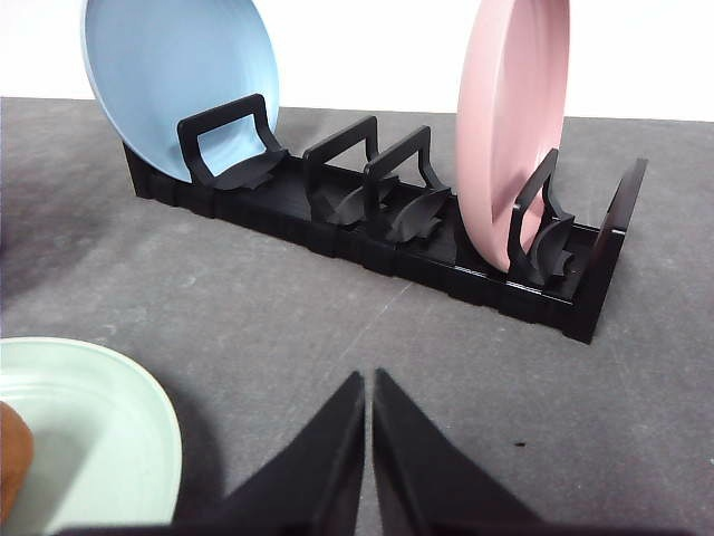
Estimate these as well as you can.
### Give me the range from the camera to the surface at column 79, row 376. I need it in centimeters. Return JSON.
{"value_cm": 26.1}

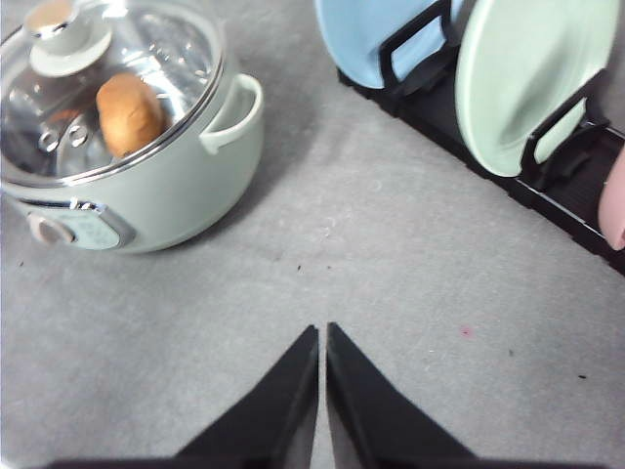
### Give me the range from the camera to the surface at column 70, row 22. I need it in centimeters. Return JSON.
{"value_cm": 33.9}

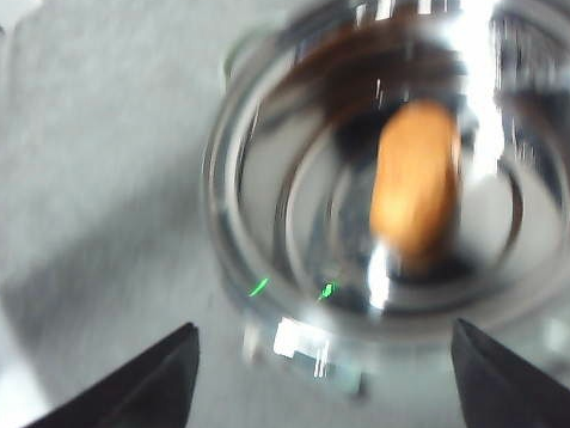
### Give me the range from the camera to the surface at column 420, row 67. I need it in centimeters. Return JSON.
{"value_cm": 37.0}

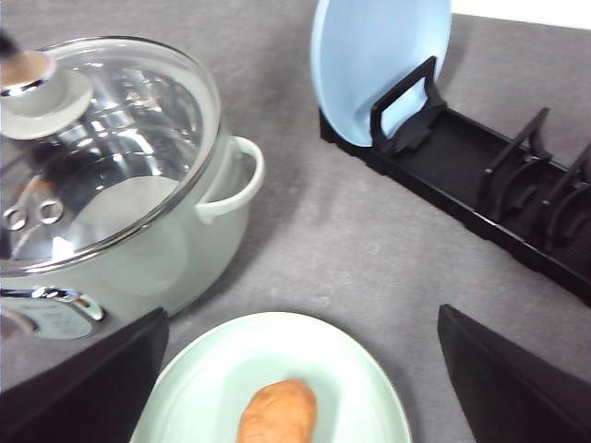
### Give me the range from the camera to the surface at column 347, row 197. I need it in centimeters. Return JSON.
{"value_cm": 44.3}

